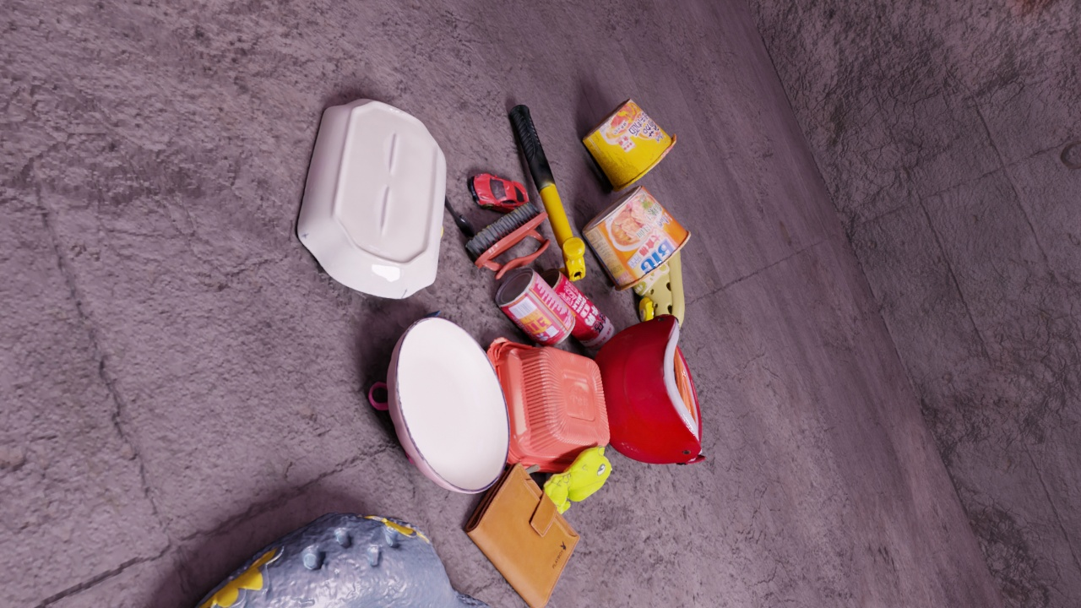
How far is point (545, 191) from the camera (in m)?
1.119
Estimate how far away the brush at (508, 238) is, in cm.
102.4
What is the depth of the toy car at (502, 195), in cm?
107.8
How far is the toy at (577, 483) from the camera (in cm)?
94.2
